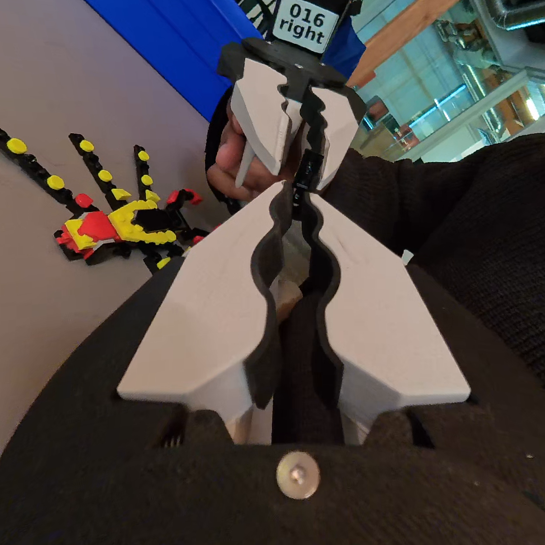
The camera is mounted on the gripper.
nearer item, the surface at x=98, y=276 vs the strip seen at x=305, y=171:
the strip seen at x=305, y=171
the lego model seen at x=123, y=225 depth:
21.3 centimetres
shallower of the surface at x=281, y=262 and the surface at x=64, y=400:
the surface at x=64, y=400
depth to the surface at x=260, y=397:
8.0 centimetres
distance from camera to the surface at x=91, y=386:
7.2 centimetres
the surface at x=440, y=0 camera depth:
222.6 centimetres
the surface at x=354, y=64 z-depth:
202.3 centimetres
